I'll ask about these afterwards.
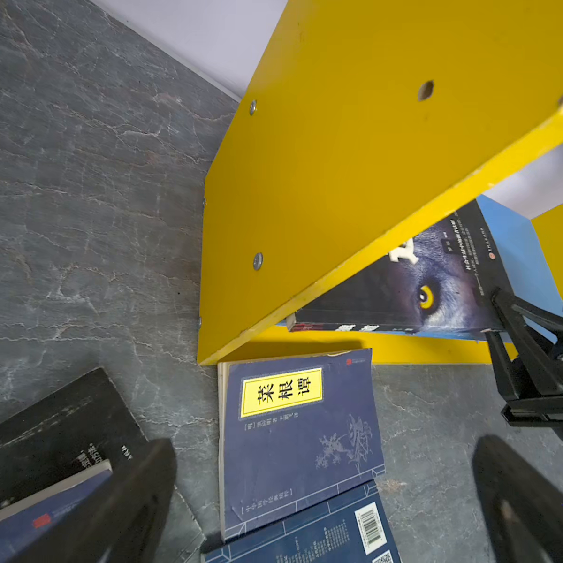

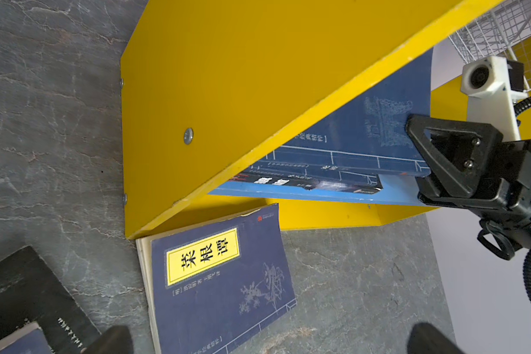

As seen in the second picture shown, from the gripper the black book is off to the left.
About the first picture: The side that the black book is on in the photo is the left.
